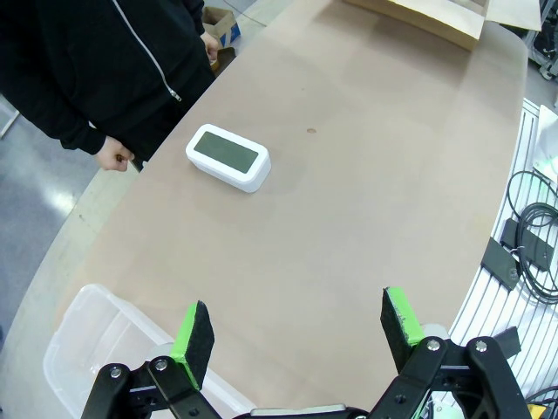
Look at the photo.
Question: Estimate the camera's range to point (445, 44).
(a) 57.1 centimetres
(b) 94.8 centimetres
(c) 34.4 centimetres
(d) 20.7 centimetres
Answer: a

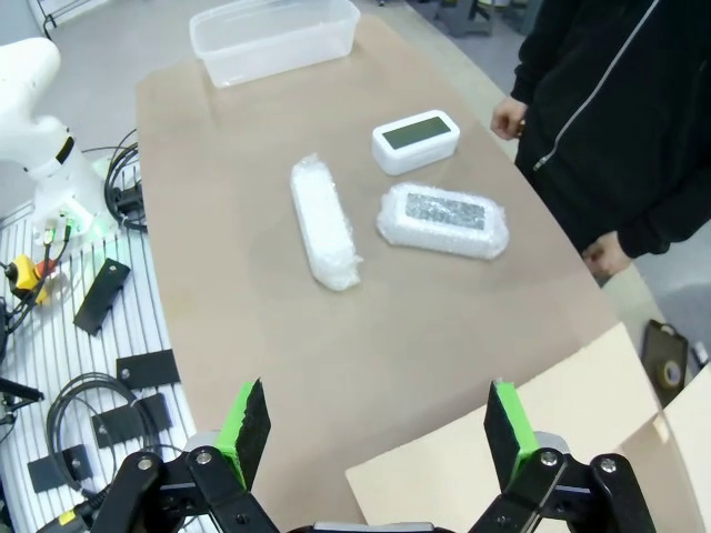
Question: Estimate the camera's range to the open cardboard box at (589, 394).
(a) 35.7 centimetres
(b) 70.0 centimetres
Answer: a

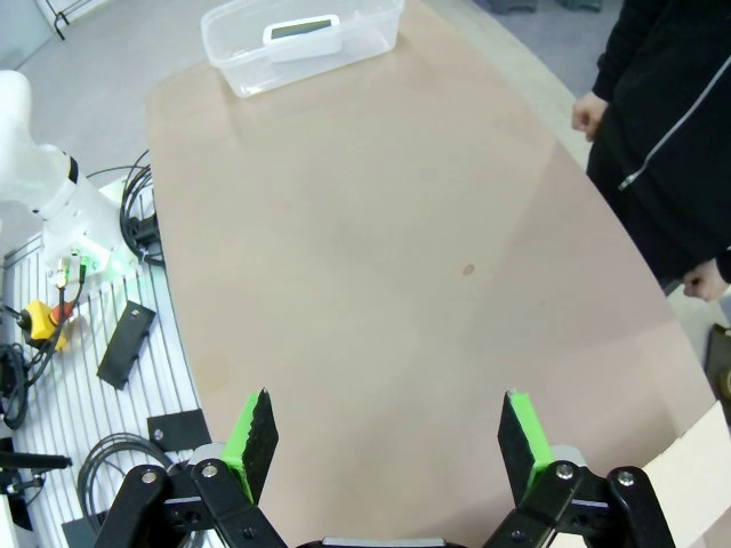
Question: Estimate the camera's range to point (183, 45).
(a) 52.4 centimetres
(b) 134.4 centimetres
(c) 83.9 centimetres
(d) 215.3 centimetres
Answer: d

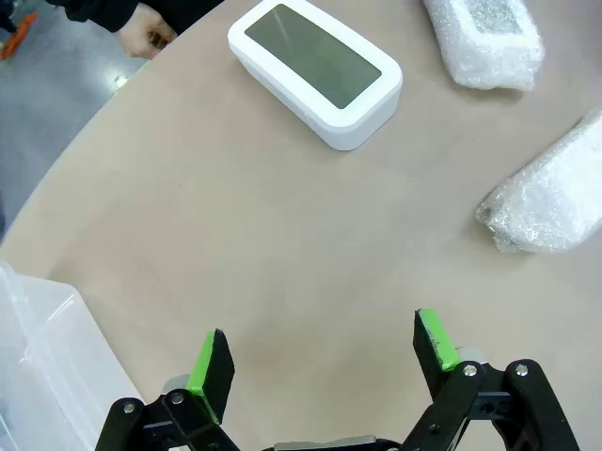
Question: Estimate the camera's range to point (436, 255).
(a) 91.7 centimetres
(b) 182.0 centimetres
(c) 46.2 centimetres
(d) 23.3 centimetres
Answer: d

